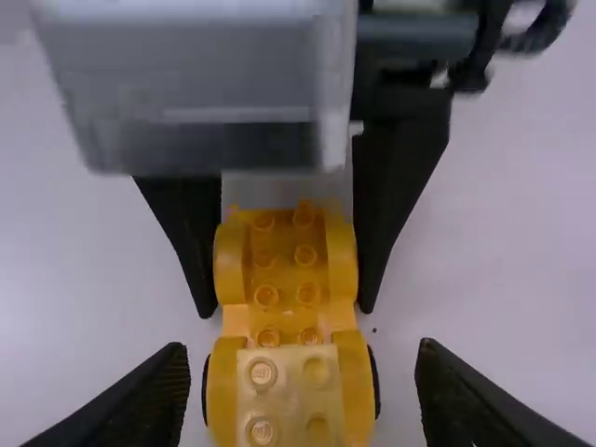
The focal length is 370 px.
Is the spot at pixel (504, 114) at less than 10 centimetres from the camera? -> no
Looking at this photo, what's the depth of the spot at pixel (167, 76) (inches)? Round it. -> roughly 2 inches
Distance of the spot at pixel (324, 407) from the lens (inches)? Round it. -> roughly 4 inches
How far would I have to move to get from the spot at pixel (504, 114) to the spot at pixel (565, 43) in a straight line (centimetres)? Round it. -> roughly 8 centimetres
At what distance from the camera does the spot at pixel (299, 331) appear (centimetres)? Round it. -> roughly 14 centimetres
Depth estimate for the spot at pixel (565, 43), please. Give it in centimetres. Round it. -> roughly 23 centimetres
